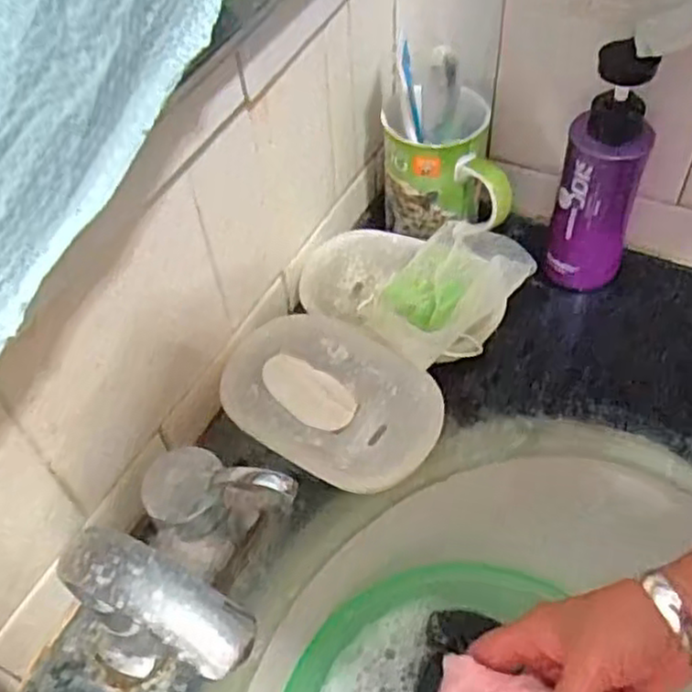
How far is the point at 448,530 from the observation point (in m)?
0.575

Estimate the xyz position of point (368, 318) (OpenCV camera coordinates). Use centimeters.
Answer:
(1.6, -1.9, 52.1)

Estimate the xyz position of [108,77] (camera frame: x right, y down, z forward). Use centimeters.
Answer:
(-8.4, -9.5, 26.0)

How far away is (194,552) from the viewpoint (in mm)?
423

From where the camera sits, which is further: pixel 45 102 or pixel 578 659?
pixel 578 659

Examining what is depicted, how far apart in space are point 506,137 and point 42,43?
0.418 metres

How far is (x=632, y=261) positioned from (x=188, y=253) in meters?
0.356

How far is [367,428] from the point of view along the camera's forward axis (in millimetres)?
494

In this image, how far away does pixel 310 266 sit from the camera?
56.7 centimetres

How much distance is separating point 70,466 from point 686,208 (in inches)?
18.28

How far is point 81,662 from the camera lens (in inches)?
16.87

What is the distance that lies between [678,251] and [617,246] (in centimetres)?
7.3

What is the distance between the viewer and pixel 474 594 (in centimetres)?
53.1

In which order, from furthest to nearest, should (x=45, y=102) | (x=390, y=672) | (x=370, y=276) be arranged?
(x=370, y=276) > (x=390, y=672) > (x=45, y=102)

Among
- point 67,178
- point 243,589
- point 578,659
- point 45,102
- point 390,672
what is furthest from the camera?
point 390,672

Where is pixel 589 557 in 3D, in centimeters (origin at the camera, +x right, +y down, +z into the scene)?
(17.8, 15.5, 53.9)

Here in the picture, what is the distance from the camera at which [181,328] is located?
0.447 meters

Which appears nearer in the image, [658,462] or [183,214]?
[183,214]

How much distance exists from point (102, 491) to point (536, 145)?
0.403 metres

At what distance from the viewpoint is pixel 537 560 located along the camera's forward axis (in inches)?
21.73

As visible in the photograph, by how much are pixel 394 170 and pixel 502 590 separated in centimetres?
31.5

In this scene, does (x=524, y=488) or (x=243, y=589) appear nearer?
(x=243, y=589)

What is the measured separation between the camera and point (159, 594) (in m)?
0.291
